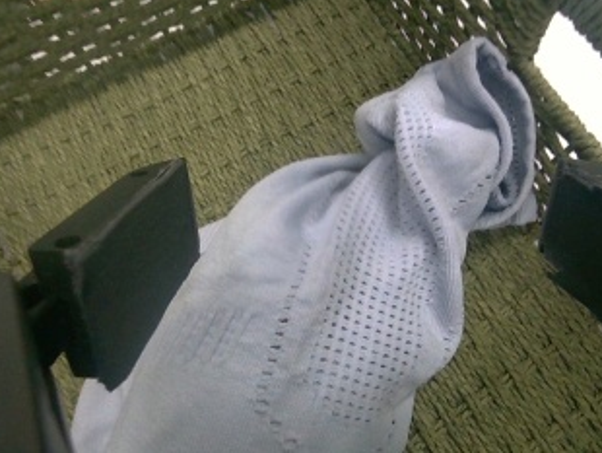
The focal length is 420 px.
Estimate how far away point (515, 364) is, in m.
0.20
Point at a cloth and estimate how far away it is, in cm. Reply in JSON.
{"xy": [346, 308], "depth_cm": 13.4}
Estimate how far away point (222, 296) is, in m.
0.13
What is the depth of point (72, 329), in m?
0.07
